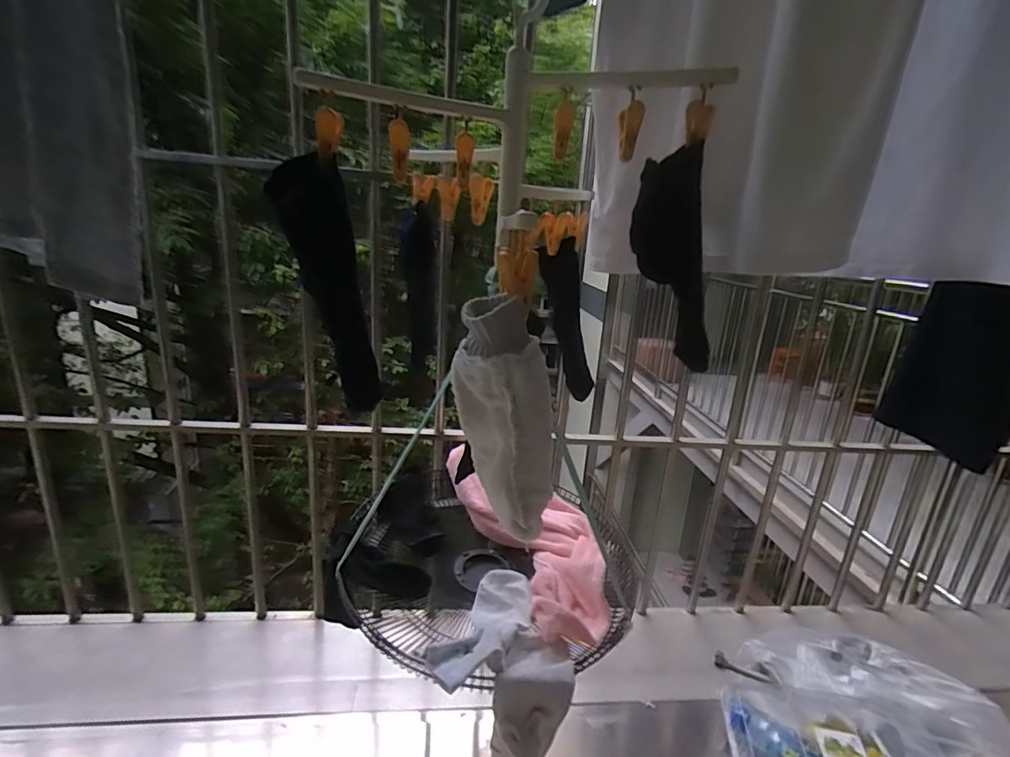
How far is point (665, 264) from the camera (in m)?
0.536
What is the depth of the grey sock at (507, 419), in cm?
41.2
